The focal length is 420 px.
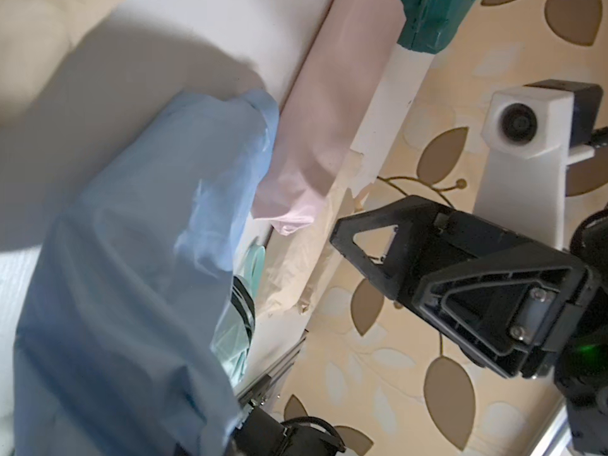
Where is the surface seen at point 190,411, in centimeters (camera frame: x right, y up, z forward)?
(-2.4, -3.6, 8.7)

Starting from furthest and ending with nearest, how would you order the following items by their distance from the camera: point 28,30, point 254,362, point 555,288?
point 254,362
point 555,288
point 28,30

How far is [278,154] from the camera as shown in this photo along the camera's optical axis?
0.932ft

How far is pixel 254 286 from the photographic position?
0.385 m

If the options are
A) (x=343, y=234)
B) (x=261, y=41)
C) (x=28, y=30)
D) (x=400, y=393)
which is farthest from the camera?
(x=400, y=393)

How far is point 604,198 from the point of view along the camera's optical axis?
78.0 centimetres

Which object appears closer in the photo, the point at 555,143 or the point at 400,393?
the point at 555,143

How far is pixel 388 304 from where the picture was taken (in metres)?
0.866

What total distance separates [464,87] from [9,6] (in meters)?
0.850

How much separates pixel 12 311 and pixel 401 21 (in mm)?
303

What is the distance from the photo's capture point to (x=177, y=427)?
85mm

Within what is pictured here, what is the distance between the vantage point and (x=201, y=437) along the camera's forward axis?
0.270ft

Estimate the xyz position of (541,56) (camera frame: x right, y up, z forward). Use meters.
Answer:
(0.369, 0.263, 0.795)

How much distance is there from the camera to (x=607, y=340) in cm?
34.9

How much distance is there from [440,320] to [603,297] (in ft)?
0.458

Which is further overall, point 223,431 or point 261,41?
point 261,41

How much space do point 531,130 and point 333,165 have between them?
11.3cm

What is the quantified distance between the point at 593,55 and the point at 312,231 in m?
0.631

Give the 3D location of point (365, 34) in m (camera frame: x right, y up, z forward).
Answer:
(0.036, 0.119, 0.292)

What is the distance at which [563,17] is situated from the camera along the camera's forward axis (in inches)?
30.94

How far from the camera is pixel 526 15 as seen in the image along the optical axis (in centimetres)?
79.7

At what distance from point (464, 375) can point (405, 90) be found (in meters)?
0.482

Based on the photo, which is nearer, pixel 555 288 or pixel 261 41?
pixel 261 41
